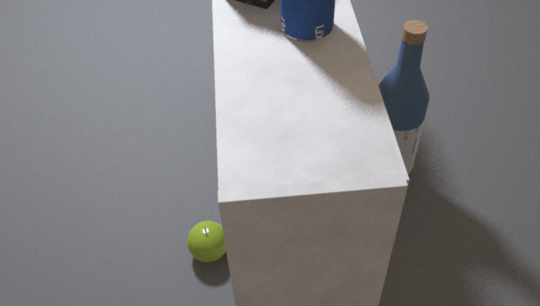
Prompt: How far away from the viewer does the surface at (262, 287) sit?
(A) 14.5 cm (B) 64.6 cm (C) 30.6 cm
Response: B

Prompt: Is the camera more than 300 cm away from the surface at (483, 80)?
(A) No (B) Yes
Response: A

Prompt: From where this photo was taken, how far away is the surface at (176, 112)?
(A) 57.1 cm (B) 105.3 cm
Response: B

Prompt: I need the actual distance from the surface at (140, 4) to the surface at (270, 13), not the on-screen one.
(A) 19.8 cm (B) 67.4 cm (C) 29.8 cm (D) 44.8 cm
Response: B

Prompt: how far between the surface at (176, 112) and the surface at (69, 56)
(A) 21.5 cm (B) 30.7 cm
Response: B

Prompt: Guess how far the surface at (140, 4) is from the lens.
(A) 130.0 cm (B) 42.5 cm (C) 74.3 cm
Response: A

